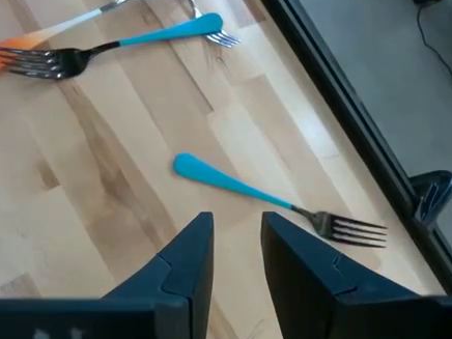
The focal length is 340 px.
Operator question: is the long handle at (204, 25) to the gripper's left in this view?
Yes.

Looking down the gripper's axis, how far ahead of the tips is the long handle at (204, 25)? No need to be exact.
26 cm.

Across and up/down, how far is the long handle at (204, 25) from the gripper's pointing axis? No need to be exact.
2 cm left and 7 cm up.

